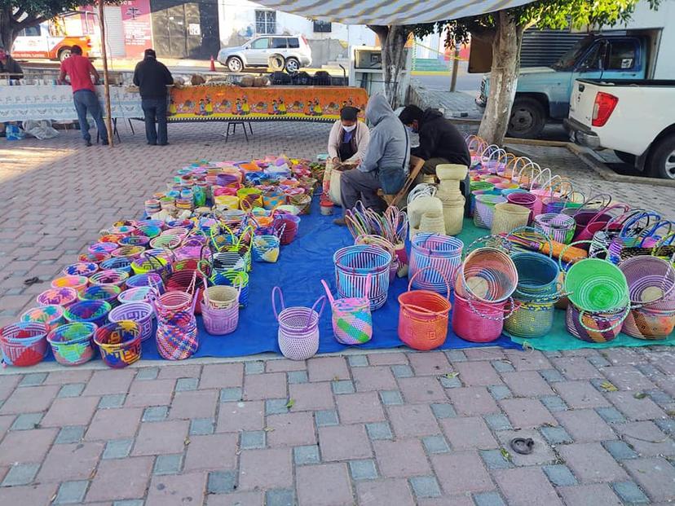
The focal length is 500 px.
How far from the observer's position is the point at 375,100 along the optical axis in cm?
494

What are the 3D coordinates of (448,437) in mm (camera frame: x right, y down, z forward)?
(564, 939, 2512)

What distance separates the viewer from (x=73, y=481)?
2.21m

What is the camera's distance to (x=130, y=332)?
3.17 metres

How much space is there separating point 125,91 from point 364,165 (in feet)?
21.1

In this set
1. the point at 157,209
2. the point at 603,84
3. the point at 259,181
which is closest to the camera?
the point at 157,209

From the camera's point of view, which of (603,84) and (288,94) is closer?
(603,84)

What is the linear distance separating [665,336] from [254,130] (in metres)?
9.32

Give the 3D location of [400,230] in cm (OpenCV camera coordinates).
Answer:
(56, -20, 441)

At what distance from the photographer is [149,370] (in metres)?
2.99

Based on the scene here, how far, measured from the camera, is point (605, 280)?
3.37 meters

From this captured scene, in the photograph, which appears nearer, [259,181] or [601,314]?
[601,314]

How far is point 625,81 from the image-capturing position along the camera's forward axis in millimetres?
8438

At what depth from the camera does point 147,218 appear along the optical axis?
5.32 metres

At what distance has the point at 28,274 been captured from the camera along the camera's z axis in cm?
416

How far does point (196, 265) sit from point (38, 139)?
776 cm

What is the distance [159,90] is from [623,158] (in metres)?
8.12

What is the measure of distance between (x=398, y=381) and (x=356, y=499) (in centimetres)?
89

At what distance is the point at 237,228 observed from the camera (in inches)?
179

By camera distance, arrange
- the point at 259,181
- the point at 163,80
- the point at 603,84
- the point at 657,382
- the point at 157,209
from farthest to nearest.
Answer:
the point at 163,80 > the point at 603,84 > the point at 259,181 > the point at 157,209 > the point at 657,382

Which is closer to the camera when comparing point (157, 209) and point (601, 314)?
point (601, 314)

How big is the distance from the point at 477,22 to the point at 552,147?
10.0 feet

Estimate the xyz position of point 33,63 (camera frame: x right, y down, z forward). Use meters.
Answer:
(-12.34, -7.70, 20.06)
